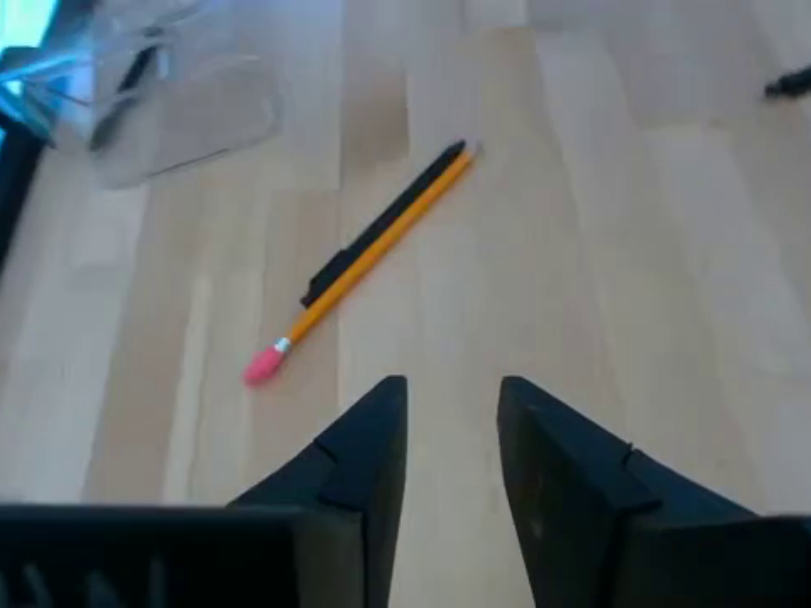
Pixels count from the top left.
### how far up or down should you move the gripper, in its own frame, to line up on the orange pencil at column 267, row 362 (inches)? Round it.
down by 3 in

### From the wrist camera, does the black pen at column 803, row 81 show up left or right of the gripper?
right

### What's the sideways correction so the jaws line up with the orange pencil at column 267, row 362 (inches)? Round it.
left by 3 in

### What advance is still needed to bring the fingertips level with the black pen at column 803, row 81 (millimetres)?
251 mm

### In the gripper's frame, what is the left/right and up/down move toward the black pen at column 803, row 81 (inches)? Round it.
right by 9 in and up by 3 in

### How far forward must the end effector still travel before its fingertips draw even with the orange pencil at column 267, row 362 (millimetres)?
175 mm

